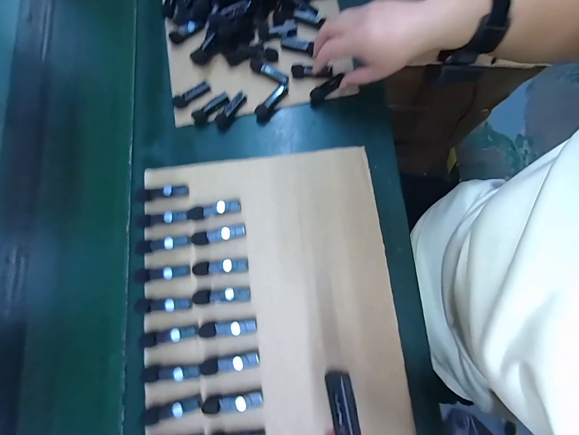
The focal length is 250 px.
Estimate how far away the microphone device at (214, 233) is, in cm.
30.7
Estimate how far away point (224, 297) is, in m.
0.289
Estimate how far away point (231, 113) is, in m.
0.381
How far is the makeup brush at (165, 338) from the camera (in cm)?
28.9
